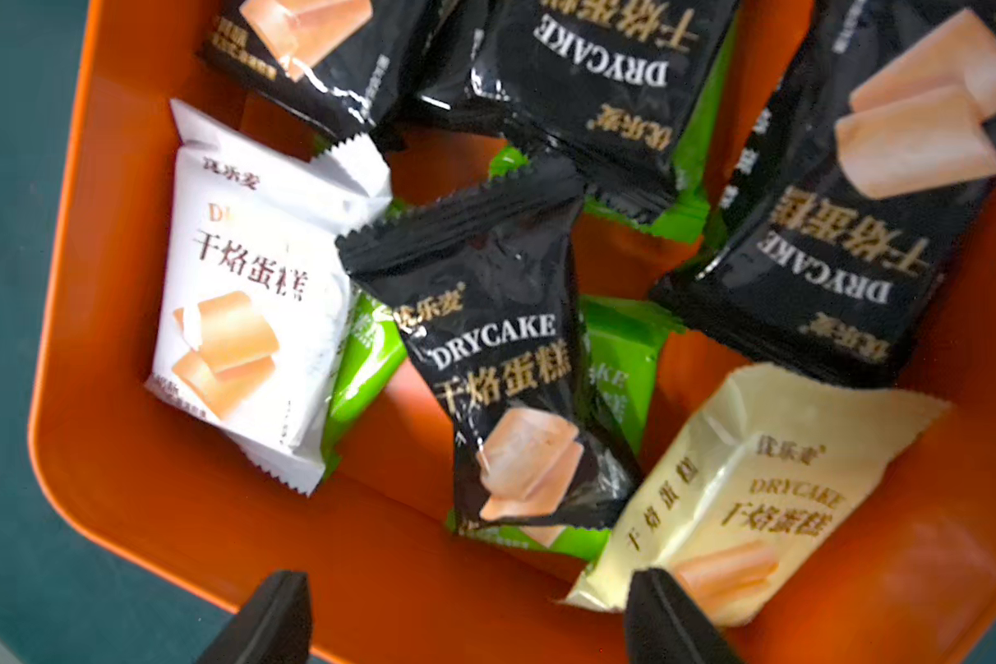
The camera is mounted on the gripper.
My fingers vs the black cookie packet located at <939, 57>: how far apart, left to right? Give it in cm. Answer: Close to 8.8 centimeters right.
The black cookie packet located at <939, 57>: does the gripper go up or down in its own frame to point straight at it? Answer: The gripper should go up.
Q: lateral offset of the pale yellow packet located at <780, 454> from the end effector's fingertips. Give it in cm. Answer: It comes to 6.9 centimeters right.
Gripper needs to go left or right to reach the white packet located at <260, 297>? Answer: Going by the photo, left.
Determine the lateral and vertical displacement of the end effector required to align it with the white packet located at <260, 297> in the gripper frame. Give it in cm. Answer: It's 4.9 centimeters left and 2.9 centimeters up in the gripper's frame.
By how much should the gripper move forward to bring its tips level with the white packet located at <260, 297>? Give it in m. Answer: 0.056 meters from the fingertips.
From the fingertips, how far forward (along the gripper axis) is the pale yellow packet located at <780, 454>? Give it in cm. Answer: Around 3.4 centimeters to go.
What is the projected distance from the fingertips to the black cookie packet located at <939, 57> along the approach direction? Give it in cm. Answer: Around 5.1 centimeters forward.
